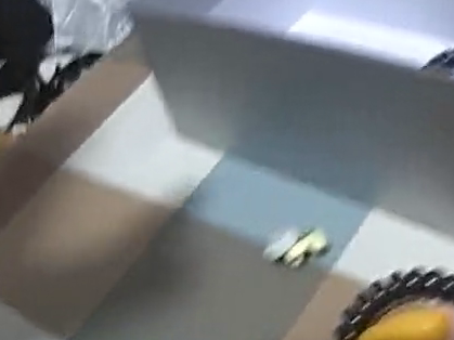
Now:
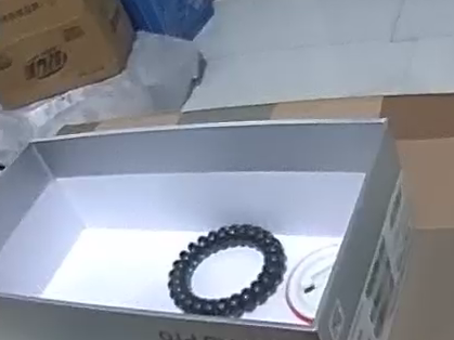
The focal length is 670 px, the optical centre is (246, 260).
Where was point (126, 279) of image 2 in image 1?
hidden
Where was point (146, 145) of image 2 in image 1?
out of view
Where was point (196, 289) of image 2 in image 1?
hidden
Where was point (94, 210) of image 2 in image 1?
out of view
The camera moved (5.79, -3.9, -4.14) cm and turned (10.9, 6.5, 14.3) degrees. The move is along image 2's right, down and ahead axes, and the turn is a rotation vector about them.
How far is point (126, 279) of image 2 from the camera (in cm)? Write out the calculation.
In image 1: hidden, so can't triangulate
Estimated depth: about 31.2 cm
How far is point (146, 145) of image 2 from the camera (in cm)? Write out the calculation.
In image 1: out of view, so can't triangulate
Estimated depth: about 28.6 cm
